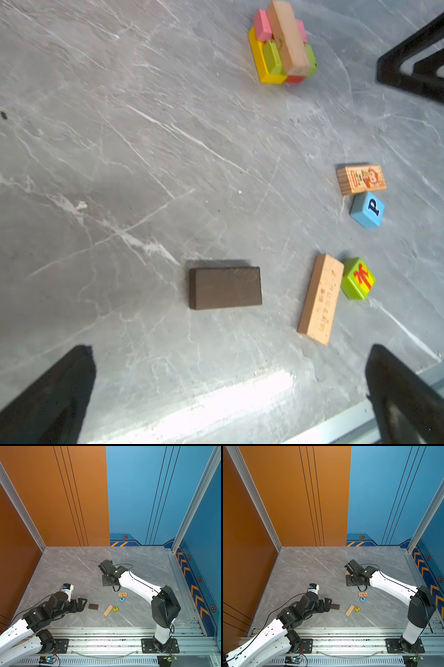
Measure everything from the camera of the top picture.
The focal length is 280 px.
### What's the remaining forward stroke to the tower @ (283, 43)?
About 10.7 inches

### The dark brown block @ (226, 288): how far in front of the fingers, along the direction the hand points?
About 4.6 inches

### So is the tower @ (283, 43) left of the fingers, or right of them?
Right

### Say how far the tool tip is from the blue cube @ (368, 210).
About 10.8 inches

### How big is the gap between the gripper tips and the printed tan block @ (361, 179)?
About 11.4 inches

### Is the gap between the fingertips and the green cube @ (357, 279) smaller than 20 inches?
Yes

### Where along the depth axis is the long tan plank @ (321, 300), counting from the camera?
About 10.5 inches

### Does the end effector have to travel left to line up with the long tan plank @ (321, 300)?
No

